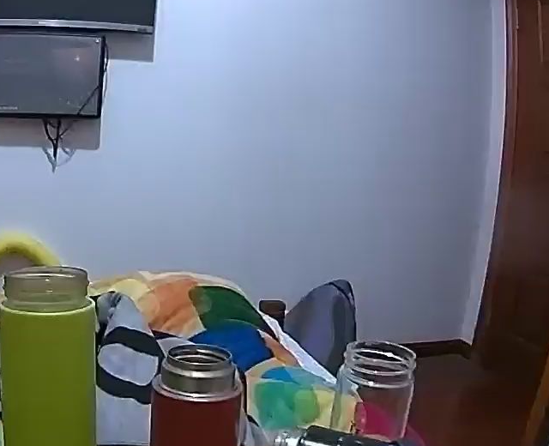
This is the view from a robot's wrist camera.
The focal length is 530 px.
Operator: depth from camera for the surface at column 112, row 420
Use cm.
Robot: 53 centimetres
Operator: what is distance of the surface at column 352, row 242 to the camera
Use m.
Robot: 2.27 metres
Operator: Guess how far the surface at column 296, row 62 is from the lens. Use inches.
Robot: 80 inches
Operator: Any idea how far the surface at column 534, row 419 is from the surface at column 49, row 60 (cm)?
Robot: 196 centimetres
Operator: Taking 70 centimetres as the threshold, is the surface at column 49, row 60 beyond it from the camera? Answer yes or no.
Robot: yes
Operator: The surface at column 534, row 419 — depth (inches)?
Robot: 58 inches
